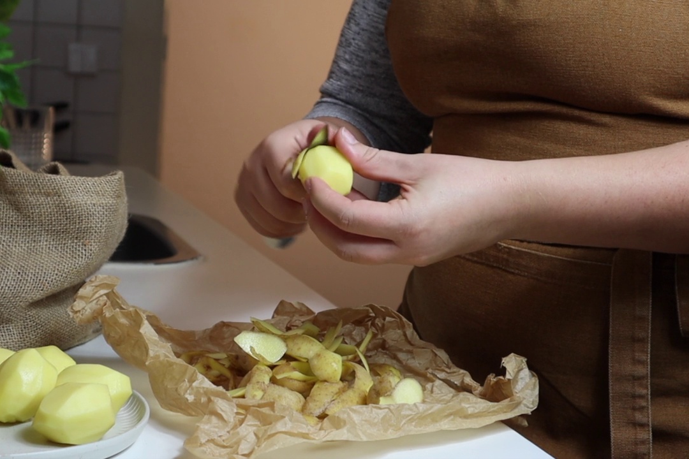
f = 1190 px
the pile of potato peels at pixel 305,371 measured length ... 198 millimetres.
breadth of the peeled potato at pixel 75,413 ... 44 millimetres.
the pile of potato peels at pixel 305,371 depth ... 978 millimetres.
